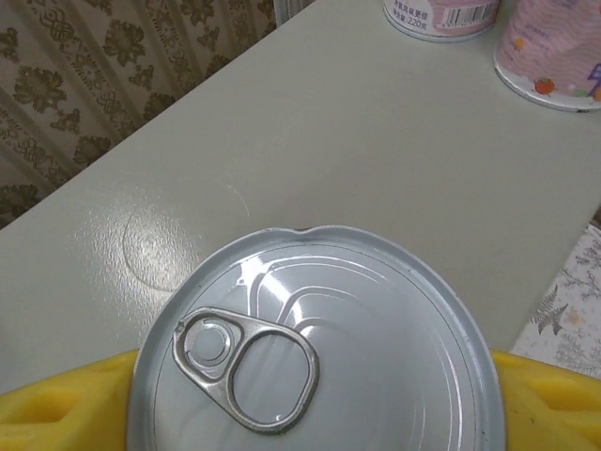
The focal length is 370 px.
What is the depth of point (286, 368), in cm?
7.6
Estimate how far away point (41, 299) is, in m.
0.16
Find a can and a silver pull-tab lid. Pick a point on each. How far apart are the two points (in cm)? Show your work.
Can: pixel (315, 338), depth ≈ 7.8 cm
Silver pull-tab lid: pixel (213, 337), depth ≈ 7.9 cm
Offset in the image plane ≈ 2.2 cm
Depth offset = 7.9 − 7.8 = 0.1 cm
Distance = √(offset in the image plane² + depth offset²) = √(2.2² + 0.1²) = 2.2 cm
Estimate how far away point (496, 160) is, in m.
0.18
